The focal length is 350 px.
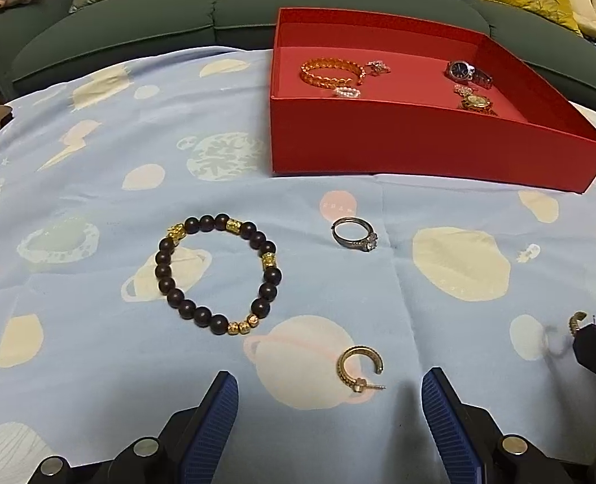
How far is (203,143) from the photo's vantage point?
22.7 centimetres

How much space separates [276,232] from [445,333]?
93 millimetres

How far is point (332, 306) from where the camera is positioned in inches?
5.76

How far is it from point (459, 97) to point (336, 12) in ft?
0.522

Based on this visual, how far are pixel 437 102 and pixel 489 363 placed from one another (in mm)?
235

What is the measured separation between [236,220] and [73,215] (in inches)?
4.37

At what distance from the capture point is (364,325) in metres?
0.140

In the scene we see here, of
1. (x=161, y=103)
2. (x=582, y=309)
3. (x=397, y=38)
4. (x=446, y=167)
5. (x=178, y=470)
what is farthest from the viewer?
(x=397, y=38)

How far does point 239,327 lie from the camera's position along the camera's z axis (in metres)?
0.138

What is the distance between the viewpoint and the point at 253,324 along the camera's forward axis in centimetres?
13.9

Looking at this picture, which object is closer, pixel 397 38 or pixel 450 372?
pixel 450 372

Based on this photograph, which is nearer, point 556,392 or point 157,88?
point 556,392

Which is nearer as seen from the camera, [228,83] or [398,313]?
[398,313]

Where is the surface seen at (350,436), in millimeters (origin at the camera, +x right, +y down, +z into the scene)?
(18, 70, 111)

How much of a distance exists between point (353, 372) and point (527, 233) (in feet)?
0.449

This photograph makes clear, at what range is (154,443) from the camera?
0.234ft

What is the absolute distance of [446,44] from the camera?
338mm

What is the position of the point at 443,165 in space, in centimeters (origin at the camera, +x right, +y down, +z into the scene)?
(8.6, -4.8, 19.5)

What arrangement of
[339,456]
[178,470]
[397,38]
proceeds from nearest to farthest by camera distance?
[178,470] → [339,456] → [397,38]

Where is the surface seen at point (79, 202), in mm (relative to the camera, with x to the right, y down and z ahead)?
(-140, -30, 193)

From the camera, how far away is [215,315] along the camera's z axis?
13.9cm

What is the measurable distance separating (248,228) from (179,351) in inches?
2.64

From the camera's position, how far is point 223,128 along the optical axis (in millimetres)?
236
